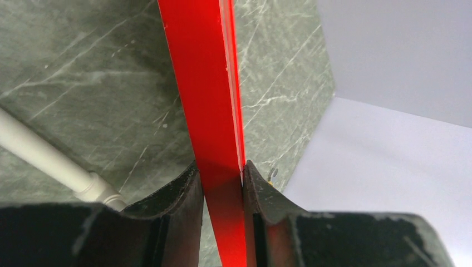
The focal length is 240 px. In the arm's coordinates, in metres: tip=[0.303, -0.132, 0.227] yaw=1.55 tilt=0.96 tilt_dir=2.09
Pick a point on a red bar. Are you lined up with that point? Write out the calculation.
Red bar: pixel (197, 20)
Going straight down, the gripper lands at: (83, 96)
Gap right in the picture ≈ -0.032 m, after correcting for the viewing angle (in raw pixels, the point is right of the landing spot)
Gap up in the picture ≈ 0.080 m
Picture right, in the arm's axes = (cos(yaw), sin(yaw)) = (cos(1.55), sin(1.55)) = (0.021, 1.000)
Picture up, in the arm's axes = (-sin(yaw), cos(yaw)) = (-1.000, 0.021)
Move = gap right × picture right + gap up × picture up = -0.032 × (0.021, 1.000) + 0.080 × (-1.000, 0.021) = (-0.081, -0.030) m
New position = tip + move = (0.303, -0.132) + (-0.081, -0.030) = (0.222, -0.162) m
Length of the move = √((-0.081)² + (-0.030)²) = 0.086 m
Lined up (within 0.02 m)? 0.086 ≥ 0.02, so no
